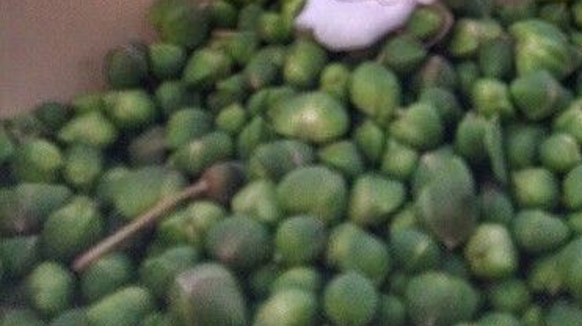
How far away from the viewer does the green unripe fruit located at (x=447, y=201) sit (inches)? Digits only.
11
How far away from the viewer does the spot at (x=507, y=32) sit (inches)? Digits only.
12
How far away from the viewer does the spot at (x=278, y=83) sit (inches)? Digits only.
12
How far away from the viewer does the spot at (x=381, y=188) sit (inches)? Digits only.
11
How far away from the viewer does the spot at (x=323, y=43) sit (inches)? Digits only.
12
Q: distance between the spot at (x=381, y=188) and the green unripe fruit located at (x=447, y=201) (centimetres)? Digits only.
1
